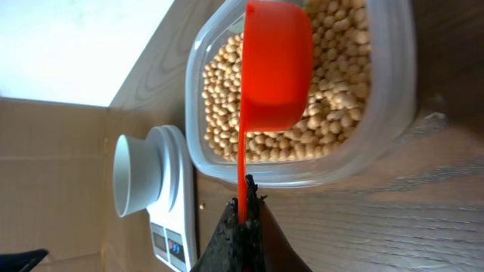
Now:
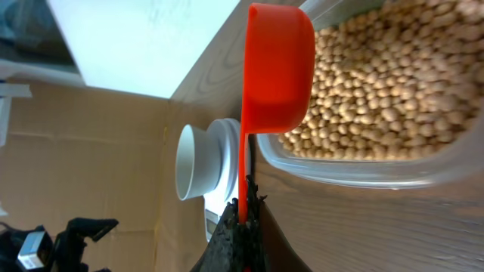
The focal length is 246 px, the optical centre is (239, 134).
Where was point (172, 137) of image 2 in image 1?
[111, 149]
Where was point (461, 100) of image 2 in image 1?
[358, 98]
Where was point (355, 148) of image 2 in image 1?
[278, 148]
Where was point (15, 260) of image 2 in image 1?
out of view
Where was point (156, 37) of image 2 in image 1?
[84, 41]
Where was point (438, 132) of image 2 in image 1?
[343, 129]
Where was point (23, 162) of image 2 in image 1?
out of view
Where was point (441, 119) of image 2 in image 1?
[345, 116]
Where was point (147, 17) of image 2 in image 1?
[69, 18]
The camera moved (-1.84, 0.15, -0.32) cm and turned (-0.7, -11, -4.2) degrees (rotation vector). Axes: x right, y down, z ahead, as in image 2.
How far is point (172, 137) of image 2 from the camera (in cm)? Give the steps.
Same point in image 1: (111, 149)
Lens distortion: small
Without the rotation = (111, 149) rotated by (0.7, 11, 4.2) degrees = (166, 138)
Parallax in x = 166 - 172 = -6 px, too small to triangulate
Depth ≈ 99.1 cm
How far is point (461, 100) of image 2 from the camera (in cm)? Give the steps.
Same point in image 1: (358, 98)
Lens distortion: small
Without the rotation = (358, 98) rotated by (0.7, 11, 4.2) degrees = (426, 102)
Parallax in x = 426 - 461 = -35 px
Pixels from centre = 426 - 239 = 187 px
Depth = (focal length * move right - pixels from centre * move ahead) / parallax = (246 * (-1.84) - 187 * (-0.32)) / (-35) = (-452.64 - (-59.84)) / (-35) = -392.8 / (-35) = 11.2 cm
